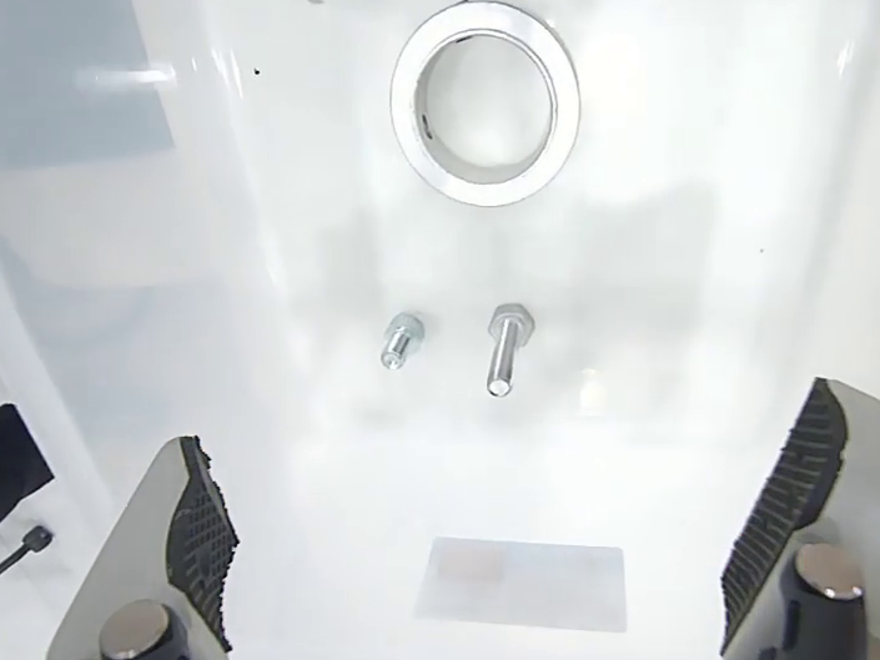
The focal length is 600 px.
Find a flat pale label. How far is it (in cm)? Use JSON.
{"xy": [523, 588], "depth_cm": 17.8}
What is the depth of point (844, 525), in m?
0.087
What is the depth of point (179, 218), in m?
0.191
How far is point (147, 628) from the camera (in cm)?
7.8
